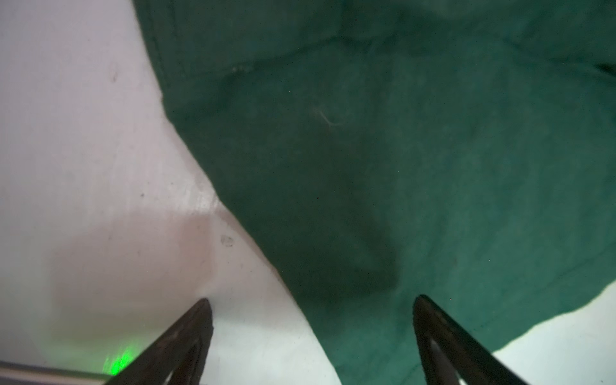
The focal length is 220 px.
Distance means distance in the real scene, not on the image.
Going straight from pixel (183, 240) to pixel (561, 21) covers 6.6 in.
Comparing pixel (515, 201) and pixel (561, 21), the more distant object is pixel (515, 201).
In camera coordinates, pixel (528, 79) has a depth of 3.5 in.
